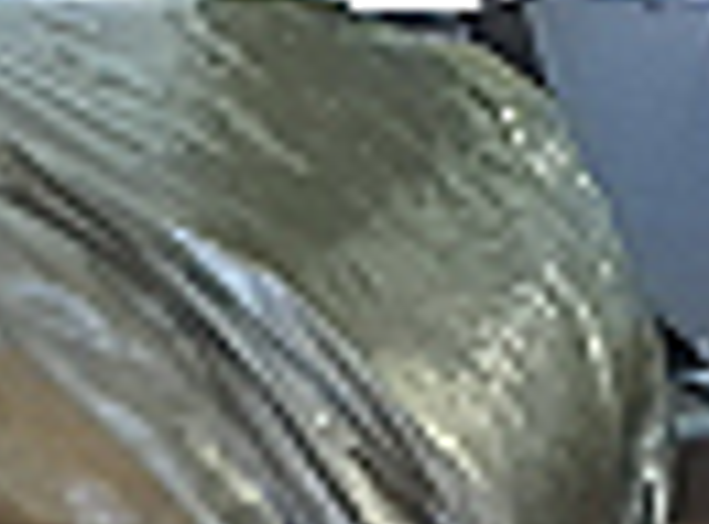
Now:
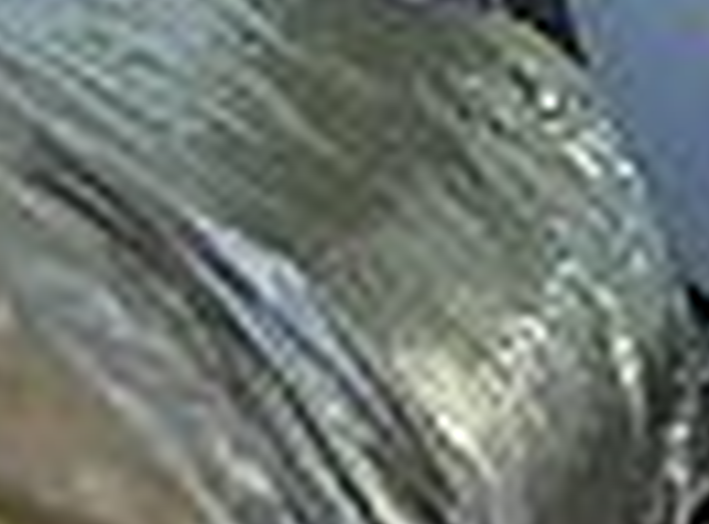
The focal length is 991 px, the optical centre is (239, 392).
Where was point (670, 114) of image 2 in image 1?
[639, 154]
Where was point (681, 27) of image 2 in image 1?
[647, 67]
